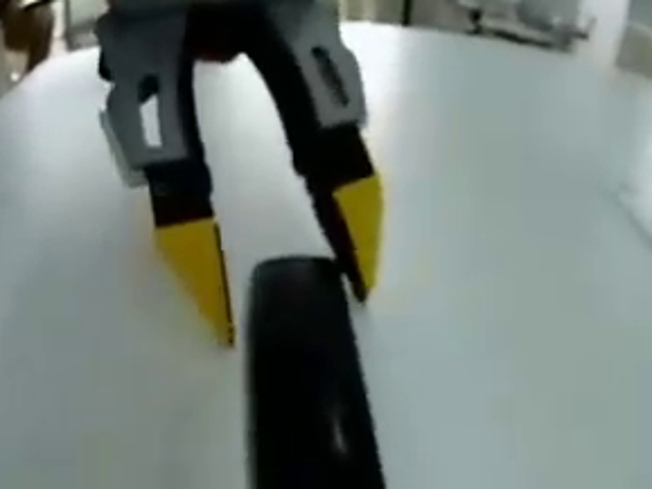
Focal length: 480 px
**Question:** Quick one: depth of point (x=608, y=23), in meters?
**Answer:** 2.554 m

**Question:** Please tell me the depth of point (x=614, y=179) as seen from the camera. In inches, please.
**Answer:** 13.0 in

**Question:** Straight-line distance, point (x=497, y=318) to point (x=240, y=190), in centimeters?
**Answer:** 15.8 cm

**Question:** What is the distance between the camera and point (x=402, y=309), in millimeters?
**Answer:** 200 mm

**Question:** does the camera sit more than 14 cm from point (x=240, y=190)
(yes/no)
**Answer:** yes

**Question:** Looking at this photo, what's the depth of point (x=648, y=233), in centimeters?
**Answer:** 27.2 cm

